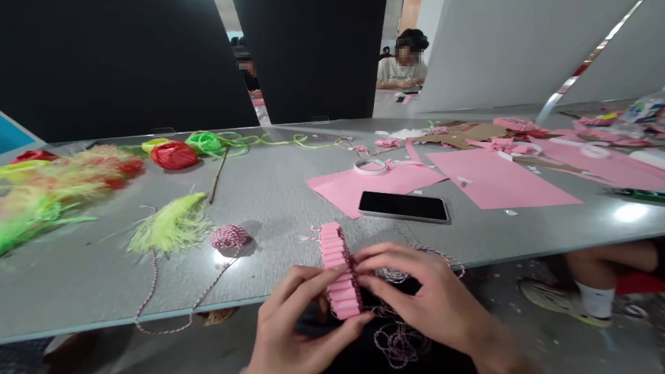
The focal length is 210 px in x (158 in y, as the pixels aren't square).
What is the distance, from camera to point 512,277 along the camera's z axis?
1.112 metres

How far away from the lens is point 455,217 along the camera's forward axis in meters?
0.402

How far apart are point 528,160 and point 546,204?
0.247 metres

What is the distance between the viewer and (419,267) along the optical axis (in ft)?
0.642

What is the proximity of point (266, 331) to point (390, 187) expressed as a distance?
39.5 centimetres

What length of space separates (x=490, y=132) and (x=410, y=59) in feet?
4.608

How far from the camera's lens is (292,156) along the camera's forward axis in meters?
0.665

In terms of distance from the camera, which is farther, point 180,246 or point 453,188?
point 453,188

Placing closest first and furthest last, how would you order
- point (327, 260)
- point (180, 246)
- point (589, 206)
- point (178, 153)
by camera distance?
point (327, 260)
point (180, 246)
point (589, 206)
point (178, 153)

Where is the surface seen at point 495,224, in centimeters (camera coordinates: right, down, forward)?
(30.3, 9.2, 38.3)

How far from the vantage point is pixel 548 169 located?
549 mm

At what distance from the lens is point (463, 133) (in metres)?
0.756

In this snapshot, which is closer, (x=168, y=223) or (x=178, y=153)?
(x=168, y=223)

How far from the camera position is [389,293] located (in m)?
0.205

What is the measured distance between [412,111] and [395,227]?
1067 millimetres

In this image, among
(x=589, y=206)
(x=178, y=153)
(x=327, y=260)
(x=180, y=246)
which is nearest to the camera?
(x=327, y=260)

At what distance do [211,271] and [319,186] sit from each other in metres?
0.293

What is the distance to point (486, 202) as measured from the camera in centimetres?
43.6

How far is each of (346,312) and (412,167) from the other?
0.481 metres

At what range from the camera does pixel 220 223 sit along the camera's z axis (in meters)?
0.418

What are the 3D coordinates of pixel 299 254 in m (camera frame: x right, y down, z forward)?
(-0.053, 0.146, 0.345)

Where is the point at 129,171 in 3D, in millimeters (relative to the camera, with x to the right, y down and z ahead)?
(-575, -59, 607)

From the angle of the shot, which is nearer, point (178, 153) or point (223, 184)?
point (223, 184)
